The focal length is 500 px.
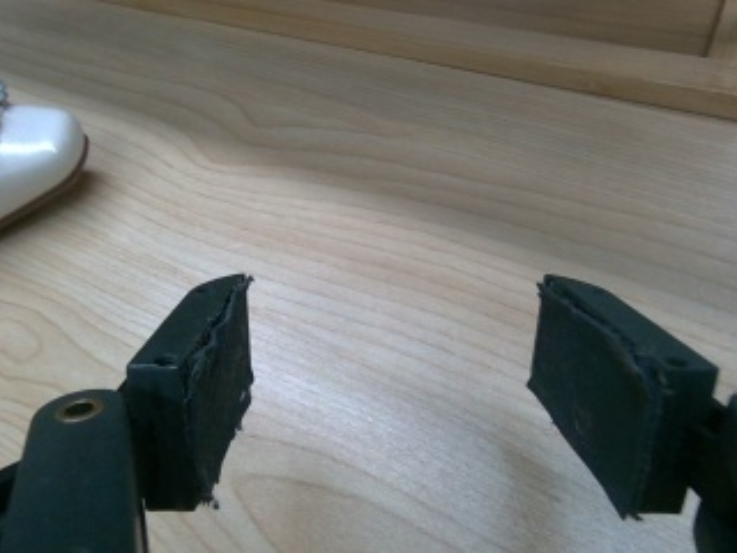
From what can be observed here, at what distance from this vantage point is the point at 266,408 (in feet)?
0.44

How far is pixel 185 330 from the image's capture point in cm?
7.3

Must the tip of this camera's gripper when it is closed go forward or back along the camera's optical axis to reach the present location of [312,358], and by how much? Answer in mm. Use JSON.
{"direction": "forward", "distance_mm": 28}

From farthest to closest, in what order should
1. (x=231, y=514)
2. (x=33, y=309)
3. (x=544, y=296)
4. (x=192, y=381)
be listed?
(x=33, y=309)
(x=231, y=514)
(x=544, y=296)
(x=192, y=381)

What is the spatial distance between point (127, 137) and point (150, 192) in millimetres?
41

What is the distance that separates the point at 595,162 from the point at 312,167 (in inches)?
3.92

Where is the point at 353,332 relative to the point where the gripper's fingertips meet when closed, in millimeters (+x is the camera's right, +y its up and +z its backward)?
(-9, -10, -31)

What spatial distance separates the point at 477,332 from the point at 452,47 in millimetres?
130

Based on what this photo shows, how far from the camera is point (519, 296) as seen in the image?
0.15 meters

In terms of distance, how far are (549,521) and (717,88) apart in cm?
15.5

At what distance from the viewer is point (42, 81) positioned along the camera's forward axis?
247 millimetres

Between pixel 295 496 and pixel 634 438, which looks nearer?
pixel 634 438

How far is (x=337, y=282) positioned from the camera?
15.5cm

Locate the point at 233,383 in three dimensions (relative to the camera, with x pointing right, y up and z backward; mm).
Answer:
(-23, -18, -86)

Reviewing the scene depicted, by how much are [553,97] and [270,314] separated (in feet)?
0.45

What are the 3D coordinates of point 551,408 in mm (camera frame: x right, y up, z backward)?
(34, -25, -94)

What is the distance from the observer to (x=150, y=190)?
0.19 m

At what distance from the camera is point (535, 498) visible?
0.375 feet

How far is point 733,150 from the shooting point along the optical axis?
0.554ft

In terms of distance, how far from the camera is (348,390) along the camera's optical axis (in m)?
0.13

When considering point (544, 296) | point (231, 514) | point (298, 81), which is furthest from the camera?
point (298, 81)

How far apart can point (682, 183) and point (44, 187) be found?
21.8 centimetres

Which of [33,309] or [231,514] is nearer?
[231,514]

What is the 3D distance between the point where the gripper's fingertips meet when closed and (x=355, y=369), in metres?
0.03

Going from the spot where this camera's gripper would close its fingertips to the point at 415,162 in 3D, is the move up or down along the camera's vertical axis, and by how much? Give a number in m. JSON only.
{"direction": "up", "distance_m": 0.048}

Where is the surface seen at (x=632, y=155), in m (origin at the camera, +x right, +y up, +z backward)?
(0.090, 0.041, -0.173)

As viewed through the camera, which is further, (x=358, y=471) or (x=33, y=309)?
(x=33, y=309)
